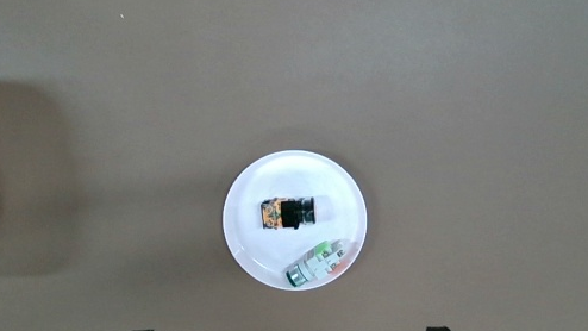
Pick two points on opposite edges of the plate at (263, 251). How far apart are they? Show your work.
True span ≈ 18.5 cm
Edge pixels: (223, 220), (366, 220)
Span in pixels = 366 − 223 = 143 px
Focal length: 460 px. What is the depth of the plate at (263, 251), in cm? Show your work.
Distance = focal length × true span ÷ span in pixels = 460 × 18.5 ÷ 143 = 59.5 cm
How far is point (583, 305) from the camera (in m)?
0.626
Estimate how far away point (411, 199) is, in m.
0.605
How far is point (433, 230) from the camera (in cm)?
61.1
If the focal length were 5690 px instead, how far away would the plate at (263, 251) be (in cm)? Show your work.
Distance = focal length × true span ÷ span in pixels = 5690 × 18.5 ÷ 143 = 736.1 cm
